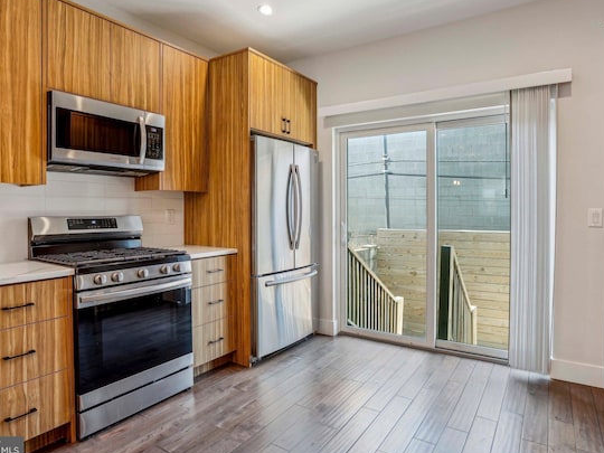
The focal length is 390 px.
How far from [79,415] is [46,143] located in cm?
147

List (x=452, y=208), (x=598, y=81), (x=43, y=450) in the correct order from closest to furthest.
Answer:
(x=43, y=450), (x=598, y=81), (x=452, y=208)

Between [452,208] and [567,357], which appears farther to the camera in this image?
[452,208]

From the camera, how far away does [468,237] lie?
3.18 meters

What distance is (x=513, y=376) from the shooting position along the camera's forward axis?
2757mm

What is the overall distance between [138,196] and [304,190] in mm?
1363

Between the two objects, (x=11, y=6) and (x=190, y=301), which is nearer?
(x=11, y=6)

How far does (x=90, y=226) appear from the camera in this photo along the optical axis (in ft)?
8.69

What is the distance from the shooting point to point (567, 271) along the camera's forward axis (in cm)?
268

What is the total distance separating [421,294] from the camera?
3410 mm

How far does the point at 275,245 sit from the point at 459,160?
1658mm

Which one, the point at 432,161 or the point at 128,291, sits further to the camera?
the point at 432,161

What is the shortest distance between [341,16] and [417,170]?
1381mm

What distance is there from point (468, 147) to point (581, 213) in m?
0.93

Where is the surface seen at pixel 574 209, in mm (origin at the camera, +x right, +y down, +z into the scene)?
(1858, -115, 2651)

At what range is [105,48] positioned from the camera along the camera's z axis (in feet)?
7.99

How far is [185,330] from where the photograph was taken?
261 centimetres

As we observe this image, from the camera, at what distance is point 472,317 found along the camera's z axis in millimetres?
3221

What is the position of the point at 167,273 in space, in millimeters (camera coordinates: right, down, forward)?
(-842, 293, 2445)

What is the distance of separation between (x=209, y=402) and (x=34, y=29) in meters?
2.34

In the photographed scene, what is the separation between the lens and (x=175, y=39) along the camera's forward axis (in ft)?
10.8

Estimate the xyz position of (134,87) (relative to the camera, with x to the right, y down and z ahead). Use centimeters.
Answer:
(-112, -93, 260)

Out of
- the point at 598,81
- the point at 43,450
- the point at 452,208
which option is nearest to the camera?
the point at 43,450
